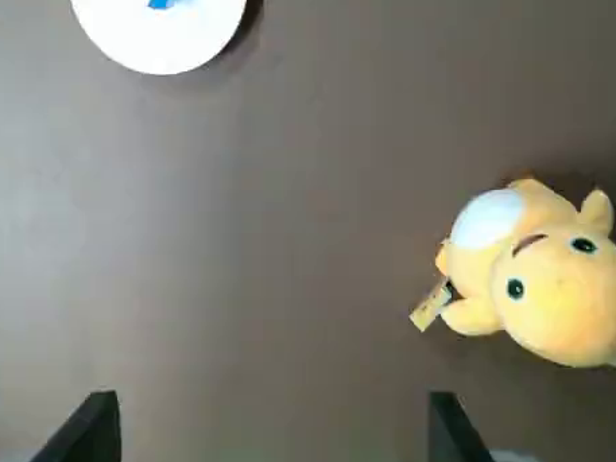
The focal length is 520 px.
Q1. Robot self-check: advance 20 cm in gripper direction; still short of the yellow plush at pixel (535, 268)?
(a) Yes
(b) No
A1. a

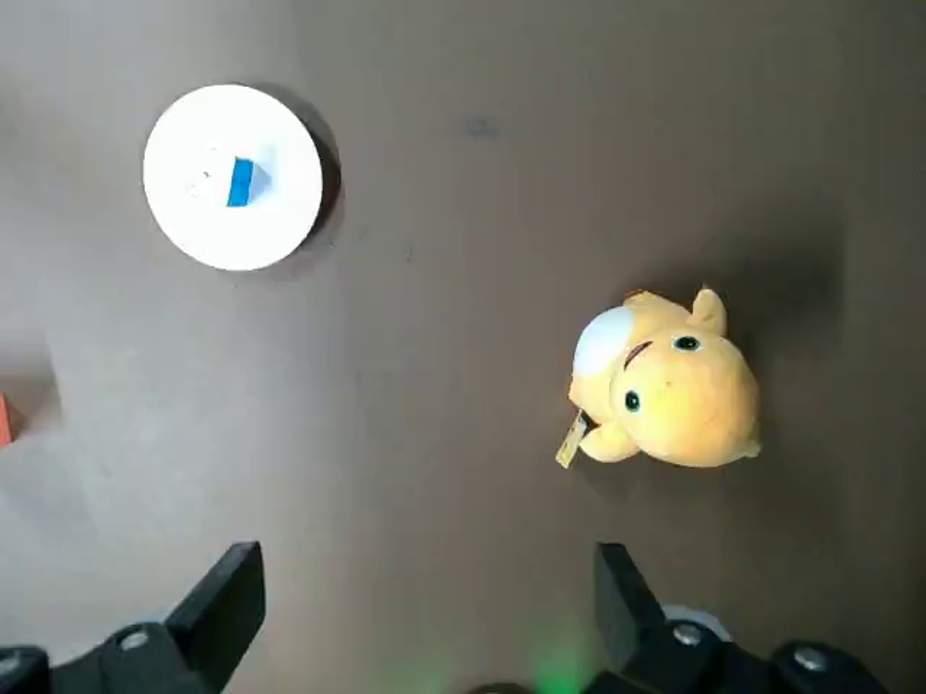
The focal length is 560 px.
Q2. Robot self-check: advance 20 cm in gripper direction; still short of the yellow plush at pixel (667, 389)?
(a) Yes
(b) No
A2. a

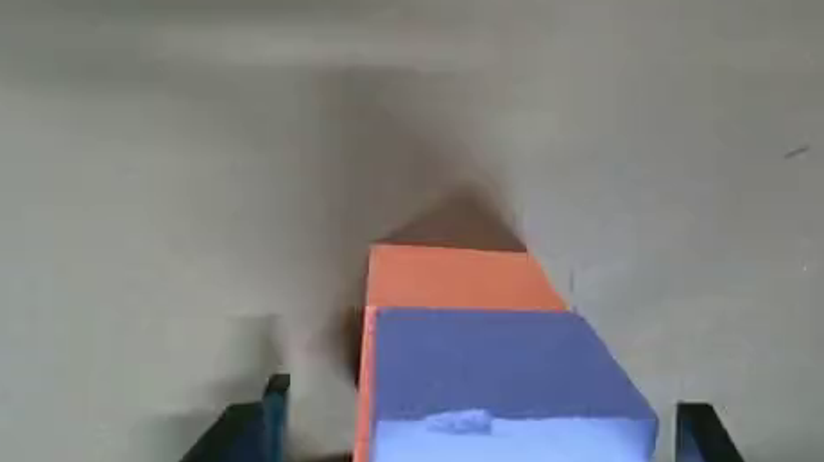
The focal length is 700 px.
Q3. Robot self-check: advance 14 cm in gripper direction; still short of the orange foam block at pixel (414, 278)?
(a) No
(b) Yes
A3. a

